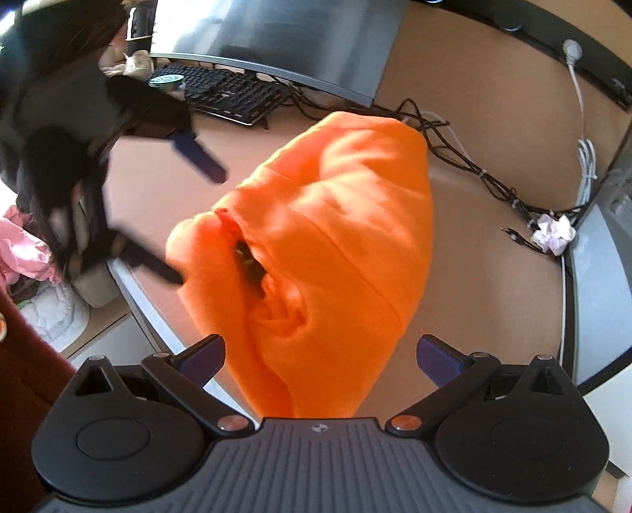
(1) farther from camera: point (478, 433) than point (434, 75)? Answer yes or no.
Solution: No.
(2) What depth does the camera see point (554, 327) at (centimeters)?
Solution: Approximately 27.0 cm.
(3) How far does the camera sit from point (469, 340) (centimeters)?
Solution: Around 24.3 cm.
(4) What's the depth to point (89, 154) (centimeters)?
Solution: That's 12.4 cm.
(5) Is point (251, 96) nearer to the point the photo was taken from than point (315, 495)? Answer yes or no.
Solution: No.
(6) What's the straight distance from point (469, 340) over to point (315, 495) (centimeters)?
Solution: That's roughly 25.2 cm.
